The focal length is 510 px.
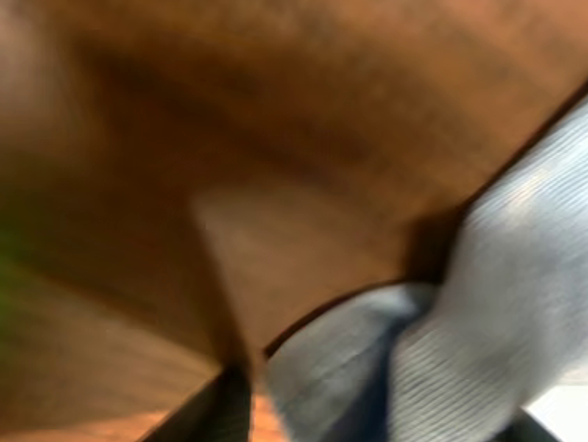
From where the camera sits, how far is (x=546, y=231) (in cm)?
6.7

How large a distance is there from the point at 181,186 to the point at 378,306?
0.123 feet

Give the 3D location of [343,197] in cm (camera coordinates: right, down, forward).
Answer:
(0.7, -0.3, 6.5)

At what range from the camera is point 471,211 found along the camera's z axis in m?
0.067

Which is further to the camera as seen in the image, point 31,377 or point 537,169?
point 31,377

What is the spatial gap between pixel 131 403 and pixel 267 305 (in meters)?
0.038

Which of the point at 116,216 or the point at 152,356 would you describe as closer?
the point at 116,216

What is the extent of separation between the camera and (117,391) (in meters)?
0.094

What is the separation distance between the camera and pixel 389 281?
0.079 metres

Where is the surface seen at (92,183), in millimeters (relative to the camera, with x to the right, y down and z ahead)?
(-22, -4, 60)

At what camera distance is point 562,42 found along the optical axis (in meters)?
0.051

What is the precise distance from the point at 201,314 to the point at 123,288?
0.041 ft

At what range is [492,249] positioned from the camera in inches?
2.69

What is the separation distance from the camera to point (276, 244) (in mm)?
70

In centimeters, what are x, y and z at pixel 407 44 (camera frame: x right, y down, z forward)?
(1.2, -1.8, 5.0)

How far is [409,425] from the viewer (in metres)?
0.073

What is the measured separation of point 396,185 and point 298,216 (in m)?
0.013

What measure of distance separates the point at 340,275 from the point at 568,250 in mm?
33

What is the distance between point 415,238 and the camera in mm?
72

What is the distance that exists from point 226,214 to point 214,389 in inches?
1.29
